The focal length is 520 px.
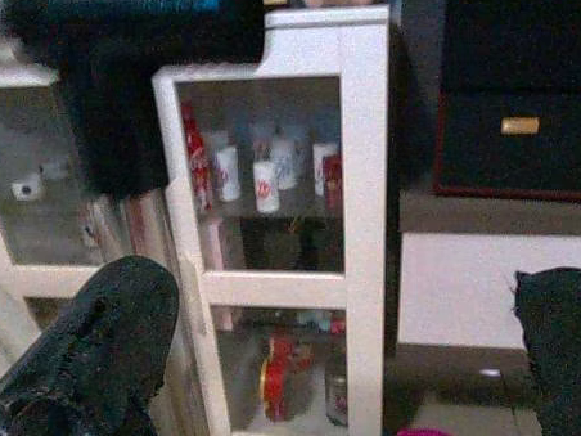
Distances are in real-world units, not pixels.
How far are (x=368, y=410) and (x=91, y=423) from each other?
35.09 inches

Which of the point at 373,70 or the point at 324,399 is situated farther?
the point at 324,399

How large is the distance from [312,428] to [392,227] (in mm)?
459

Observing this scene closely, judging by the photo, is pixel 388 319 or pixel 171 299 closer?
pixel 171 299

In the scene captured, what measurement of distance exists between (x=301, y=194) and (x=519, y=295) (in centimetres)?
72.4

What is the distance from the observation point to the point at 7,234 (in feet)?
2.919

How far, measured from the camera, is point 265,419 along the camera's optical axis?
99.4 centimetres

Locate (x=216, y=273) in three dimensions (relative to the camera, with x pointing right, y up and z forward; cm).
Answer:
(-12.0, -9.0, 83.7)

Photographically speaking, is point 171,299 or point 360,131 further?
point 360,131

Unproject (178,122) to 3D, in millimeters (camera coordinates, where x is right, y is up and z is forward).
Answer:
(-162, 136, 760)

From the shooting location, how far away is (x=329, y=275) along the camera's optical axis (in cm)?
81.5

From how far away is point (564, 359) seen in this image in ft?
0.264

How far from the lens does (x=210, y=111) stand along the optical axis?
775 millimetres

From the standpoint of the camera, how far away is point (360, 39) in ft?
2.165

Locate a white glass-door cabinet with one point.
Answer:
(291,175)

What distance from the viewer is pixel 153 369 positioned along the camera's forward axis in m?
0.085

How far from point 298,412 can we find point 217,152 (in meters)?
0.526

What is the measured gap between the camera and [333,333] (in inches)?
34.98
